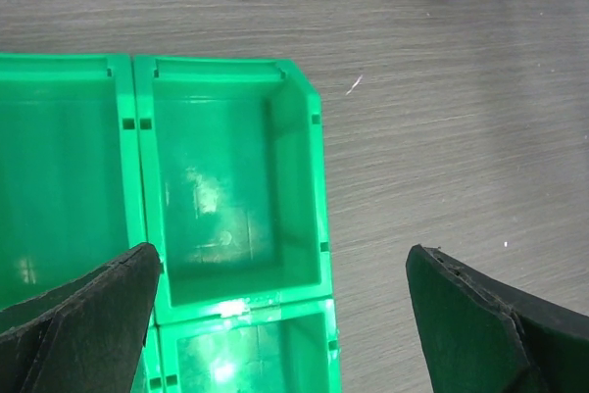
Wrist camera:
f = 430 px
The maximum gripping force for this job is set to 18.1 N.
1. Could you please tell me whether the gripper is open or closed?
It is open
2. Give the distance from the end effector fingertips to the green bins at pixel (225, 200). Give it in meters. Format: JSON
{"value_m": 0.211}
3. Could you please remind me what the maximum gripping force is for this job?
18.1 N
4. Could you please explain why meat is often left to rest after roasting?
Resting lets the juices settle back through the meat, so it stays moister when it is carved.
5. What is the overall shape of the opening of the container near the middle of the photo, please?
Roughly rectangular
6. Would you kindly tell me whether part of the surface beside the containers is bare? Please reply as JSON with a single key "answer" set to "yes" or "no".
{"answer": "yes"}
